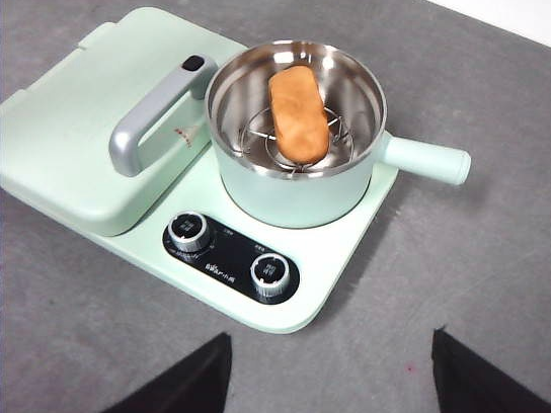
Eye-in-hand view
**Question:** From the camera's viewpoint, on which side of the orange-brown potato is the lid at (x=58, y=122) not located: right or left?
A) left B) right
**Answer:** B

**Question:** If the lid were knocked directly away from the orange-brown potato, would it slide toward the right or left edge of the picture?
A) left B) right
**Answer:** A

